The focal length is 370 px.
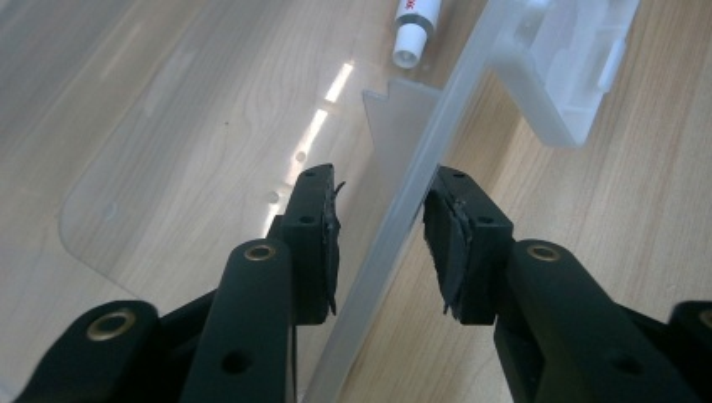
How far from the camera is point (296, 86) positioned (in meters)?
0.199

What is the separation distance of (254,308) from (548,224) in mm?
143

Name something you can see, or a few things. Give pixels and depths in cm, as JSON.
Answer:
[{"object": "white latch", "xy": [570, 76], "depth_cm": 12.1}, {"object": "wall", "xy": [403, 219], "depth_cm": 7.5}, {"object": "small white tube", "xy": [412, 26], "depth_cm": 17.6}]

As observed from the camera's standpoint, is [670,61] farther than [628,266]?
Yes

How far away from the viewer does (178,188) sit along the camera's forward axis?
0.189 meters

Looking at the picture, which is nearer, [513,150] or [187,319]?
[187,319]

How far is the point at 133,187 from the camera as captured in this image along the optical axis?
19.2cm

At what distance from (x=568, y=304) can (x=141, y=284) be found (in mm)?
182

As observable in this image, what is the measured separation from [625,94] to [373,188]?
12.9 centimetres

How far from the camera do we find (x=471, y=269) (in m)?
0.078

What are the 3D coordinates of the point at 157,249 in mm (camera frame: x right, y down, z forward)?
(-99, 24, 180)

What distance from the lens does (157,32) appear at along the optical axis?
0.734 ft

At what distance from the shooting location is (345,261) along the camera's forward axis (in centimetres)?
16.7

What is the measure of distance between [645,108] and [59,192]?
0.302m

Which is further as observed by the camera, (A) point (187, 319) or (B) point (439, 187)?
(B) point (439, 187)

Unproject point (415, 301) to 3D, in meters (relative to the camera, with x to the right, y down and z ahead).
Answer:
(0.026, 0.043, 0.158)

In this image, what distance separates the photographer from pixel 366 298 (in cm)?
7.5

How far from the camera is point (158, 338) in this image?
0.202 ft
